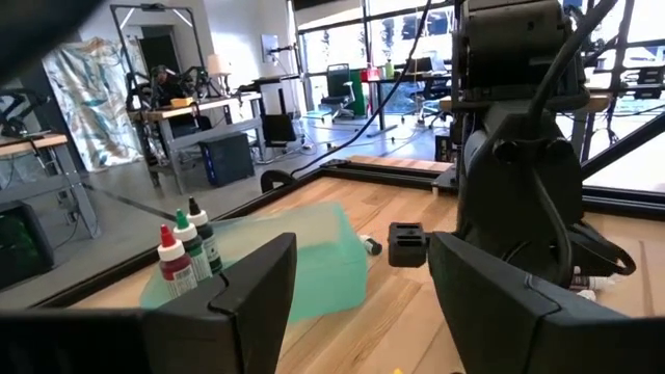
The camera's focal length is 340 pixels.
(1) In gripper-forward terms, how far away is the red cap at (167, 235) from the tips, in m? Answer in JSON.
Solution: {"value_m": 0.251}
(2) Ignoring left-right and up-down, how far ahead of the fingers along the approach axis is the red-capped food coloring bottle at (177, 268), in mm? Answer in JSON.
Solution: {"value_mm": 240}
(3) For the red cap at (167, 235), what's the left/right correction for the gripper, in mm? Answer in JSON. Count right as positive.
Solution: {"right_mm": -205}
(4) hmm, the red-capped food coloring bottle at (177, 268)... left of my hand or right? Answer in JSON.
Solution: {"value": "left"}
